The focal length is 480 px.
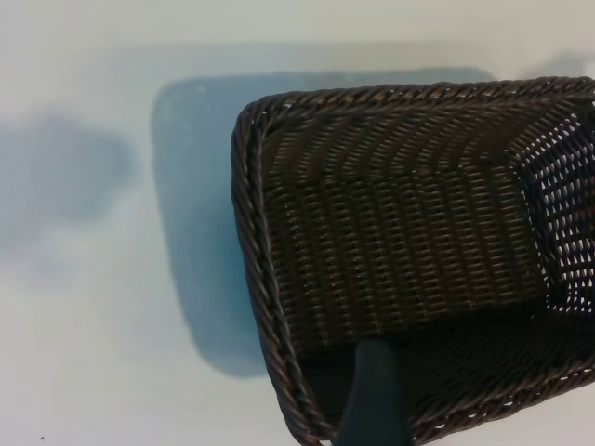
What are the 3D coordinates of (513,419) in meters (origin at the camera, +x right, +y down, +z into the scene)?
(0.165, 0.165, 0.382)

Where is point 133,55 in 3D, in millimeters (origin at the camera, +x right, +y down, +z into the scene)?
(-124, -113, 353)

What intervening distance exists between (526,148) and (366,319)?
0.206 m

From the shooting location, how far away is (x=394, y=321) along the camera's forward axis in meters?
0.356

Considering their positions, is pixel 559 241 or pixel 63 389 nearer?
pixel 63 389

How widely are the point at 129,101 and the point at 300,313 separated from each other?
19.1 centimetres

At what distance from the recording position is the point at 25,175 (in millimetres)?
303

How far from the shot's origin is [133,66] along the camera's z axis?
1.149 feet

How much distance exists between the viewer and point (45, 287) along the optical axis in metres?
0.288

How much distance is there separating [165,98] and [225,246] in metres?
0.118

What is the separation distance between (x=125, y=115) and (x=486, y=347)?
30.1 centimetres

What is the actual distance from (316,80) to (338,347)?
0.216 meters

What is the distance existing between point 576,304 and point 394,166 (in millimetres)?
186

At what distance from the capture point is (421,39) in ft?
1.517

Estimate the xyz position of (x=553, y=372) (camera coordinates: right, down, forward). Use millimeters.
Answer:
(157, 101, 304)

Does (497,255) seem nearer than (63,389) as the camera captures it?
No

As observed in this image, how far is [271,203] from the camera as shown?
1.127 feet

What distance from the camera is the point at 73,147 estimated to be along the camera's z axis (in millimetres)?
318

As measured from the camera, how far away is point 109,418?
281 millimetres

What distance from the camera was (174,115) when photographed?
1.149 feet
